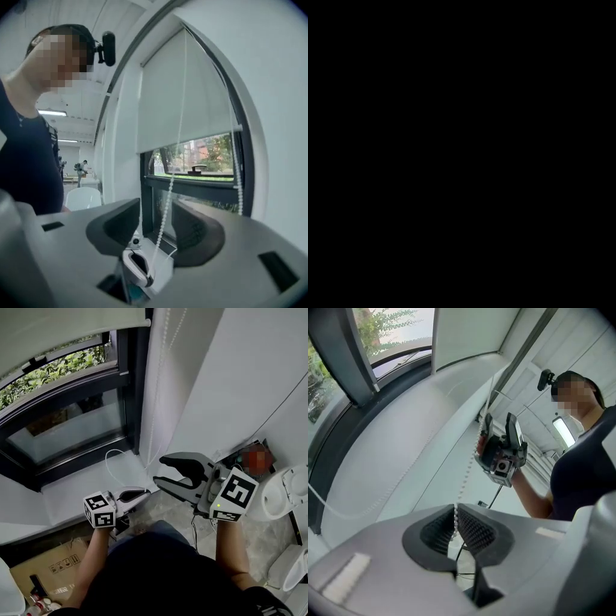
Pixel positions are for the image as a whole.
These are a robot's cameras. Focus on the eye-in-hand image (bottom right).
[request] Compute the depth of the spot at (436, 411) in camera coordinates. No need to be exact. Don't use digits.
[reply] twenty-seven centimetres
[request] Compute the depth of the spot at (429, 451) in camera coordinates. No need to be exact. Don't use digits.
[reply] twenty-nine centimetres
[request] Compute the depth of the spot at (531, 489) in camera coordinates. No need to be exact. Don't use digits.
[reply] twenty-five centimetres
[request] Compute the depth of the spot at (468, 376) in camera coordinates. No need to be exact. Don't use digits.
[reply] thirty-six centimetres
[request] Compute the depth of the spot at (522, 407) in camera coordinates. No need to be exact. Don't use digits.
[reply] one hundred forty-five centimetres
